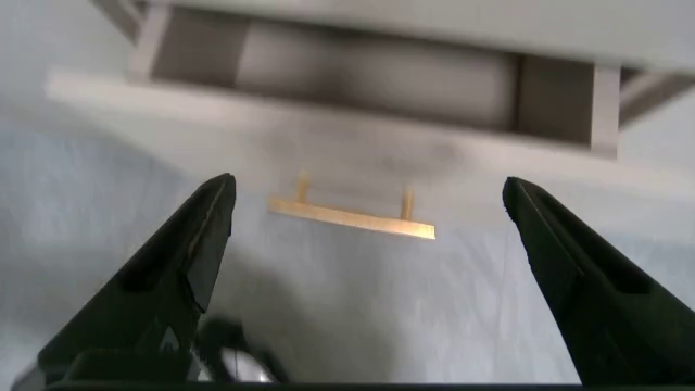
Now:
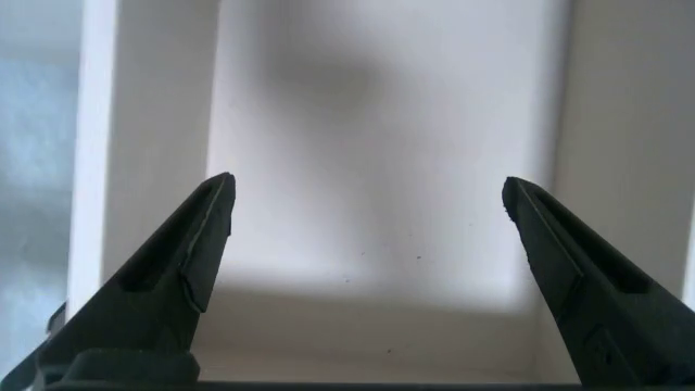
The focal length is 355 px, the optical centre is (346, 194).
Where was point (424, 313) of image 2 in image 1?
out of view
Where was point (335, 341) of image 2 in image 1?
out of view
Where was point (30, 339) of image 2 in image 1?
out of view
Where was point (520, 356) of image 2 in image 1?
out of view
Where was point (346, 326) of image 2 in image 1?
out of view
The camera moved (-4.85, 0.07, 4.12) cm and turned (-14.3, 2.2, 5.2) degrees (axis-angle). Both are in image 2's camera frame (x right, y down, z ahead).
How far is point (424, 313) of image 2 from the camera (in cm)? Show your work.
In image 1: out of view, so can't triangulate
Depth ~ 33.0 cm
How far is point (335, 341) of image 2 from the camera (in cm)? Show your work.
In image 1: out of view, so can't triangulate
Depth ~ 33.4 cm
